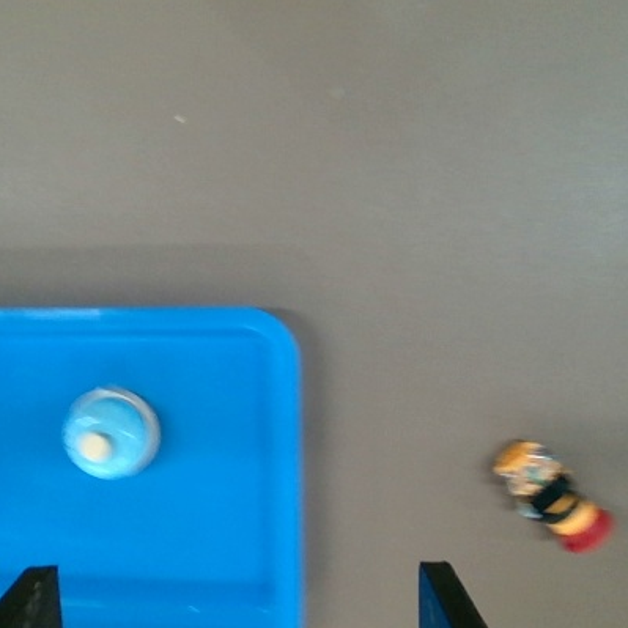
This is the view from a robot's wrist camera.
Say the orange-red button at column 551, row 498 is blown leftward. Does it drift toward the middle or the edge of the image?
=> the middle
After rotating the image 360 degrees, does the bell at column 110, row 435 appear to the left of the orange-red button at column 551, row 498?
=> yes
